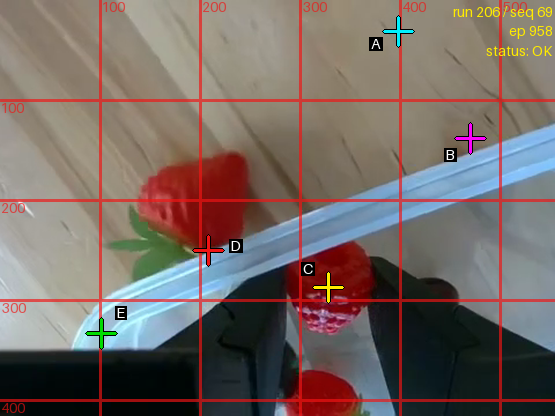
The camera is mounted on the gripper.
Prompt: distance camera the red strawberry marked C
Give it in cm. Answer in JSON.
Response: {"value_cm": 9.3}

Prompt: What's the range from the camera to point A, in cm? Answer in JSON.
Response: {"value_cm": 11.4}

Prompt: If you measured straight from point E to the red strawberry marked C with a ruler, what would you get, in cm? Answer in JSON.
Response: {"value_cm": 6.9}

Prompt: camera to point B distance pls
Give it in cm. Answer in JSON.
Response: {"value_cm": 11.8}

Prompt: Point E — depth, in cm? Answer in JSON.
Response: {"value_cm": 11.1}

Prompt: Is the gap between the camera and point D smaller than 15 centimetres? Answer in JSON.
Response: {"value": true}

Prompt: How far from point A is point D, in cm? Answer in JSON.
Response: {"value_cm": 8.7}

